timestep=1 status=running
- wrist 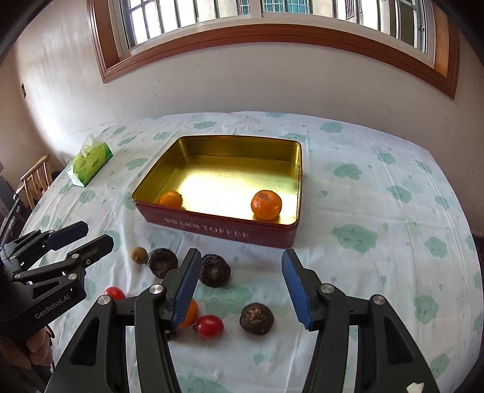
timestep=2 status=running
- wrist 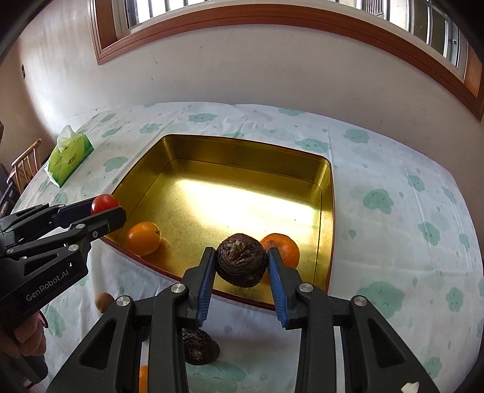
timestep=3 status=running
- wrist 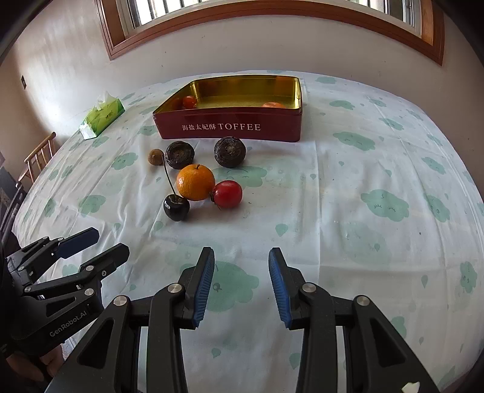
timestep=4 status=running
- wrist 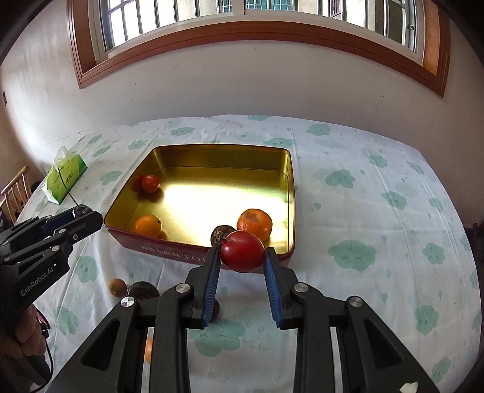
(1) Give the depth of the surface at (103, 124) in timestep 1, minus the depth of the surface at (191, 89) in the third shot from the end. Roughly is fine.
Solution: 30 centimetres
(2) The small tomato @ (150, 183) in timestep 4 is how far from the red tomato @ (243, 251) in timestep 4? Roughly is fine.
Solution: Approx. 23 centimetres
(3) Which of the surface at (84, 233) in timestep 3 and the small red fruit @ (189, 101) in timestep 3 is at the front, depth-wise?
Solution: The surface at (84, 233) in timestep 3
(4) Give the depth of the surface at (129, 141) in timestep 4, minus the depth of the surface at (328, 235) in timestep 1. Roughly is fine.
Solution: 20 centimetres
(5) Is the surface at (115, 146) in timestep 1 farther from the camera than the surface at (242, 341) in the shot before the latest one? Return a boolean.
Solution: True
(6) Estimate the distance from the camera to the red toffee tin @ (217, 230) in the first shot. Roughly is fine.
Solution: Approx. 23 centimetres
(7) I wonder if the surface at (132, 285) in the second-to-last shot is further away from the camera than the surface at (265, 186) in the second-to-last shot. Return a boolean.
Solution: False
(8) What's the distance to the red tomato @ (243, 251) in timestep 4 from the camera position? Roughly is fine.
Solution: Approx. 11 centimetres
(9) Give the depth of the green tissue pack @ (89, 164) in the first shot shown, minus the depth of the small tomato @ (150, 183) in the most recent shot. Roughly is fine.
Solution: 9 centimetres
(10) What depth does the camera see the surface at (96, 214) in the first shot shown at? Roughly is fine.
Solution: Approx. 30 centimetres
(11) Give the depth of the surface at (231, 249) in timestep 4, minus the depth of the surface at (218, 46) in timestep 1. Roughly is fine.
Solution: -34 centimetres
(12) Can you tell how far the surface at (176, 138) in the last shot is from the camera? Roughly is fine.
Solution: Approx. 41 centimetres
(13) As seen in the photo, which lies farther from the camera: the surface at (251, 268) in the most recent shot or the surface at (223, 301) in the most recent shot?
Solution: The surface at (223, 301) in the most recent shot
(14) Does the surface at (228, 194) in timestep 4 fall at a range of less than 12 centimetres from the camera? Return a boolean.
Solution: False
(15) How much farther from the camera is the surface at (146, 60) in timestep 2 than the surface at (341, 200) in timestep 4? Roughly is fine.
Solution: 20 centimetres
